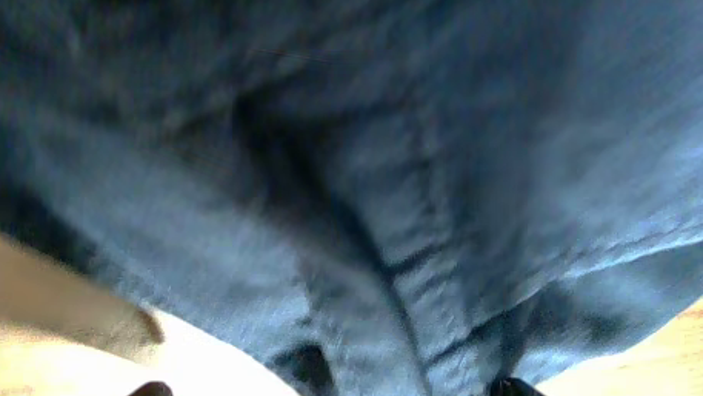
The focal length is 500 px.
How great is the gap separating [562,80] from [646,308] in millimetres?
61

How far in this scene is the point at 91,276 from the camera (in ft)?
0.257

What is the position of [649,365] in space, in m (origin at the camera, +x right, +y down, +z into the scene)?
(0.097, 0.055, 0.162)

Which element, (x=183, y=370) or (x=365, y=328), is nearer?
(x=365, y=328)

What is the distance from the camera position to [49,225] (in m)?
0.067

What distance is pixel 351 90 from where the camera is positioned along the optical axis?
2.37 inches

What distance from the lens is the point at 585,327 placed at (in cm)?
9.6

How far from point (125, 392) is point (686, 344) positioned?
0.166 m

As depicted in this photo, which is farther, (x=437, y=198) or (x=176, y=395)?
(x=176, y=395)

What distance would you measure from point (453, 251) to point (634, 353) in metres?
0.112

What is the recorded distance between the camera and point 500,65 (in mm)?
62

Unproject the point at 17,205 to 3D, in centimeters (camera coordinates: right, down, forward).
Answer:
(-4.4, 0.1, 6.4)

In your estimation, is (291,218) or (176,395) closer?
(291,218)

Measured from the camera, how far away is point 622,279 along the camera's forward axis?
9.8cm

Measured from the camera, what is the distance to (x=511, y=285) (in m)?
0.084

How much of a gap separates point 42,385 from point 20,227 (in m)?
0.042

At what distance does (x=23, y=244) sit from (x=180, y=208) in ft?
0.088

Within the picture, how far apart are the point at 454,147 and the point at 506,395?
0.050 meters

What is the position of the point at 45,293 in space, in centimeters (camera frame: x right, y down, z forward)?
(-5.1, 1.6, 8.0)

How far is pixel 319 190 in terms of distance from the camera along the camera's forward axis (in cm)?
6.6

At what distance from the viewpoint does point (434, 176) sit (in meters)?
0.068
